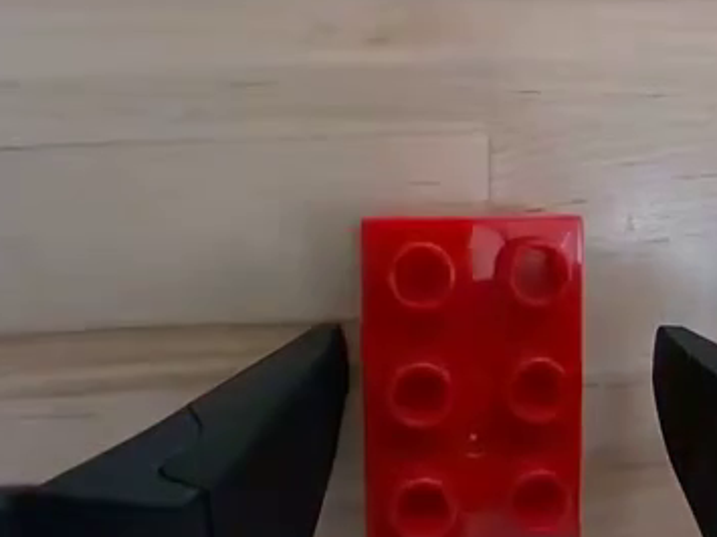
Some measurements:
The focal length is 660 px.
Operator: How far away does point <13, 192> sit from the point where this was shot?
Robot: approximately 0.107m
Operator: Which is at less depth: point <130, 505> or point <483, 215>?
Robot: point <130, 505>
Operator: For the log: distance between point <13, 192> and point <483, 215>?
Robot: approximately 0.073m
Operator: Does the gap between the lens and point <378, 130> exceed 0.05m? Reply YES or NO.
Robot: YES
Operator: distance from camera to point <354, 362>?
Robot: approximately 0.109m
Operator: How far off is point <128, 368> from whoever took this picture?
Robot: approximately 0.110m
Operator: Could you work out the distance between point <354, 362> and point <128, 368>?
Robot: approximately 0.036m
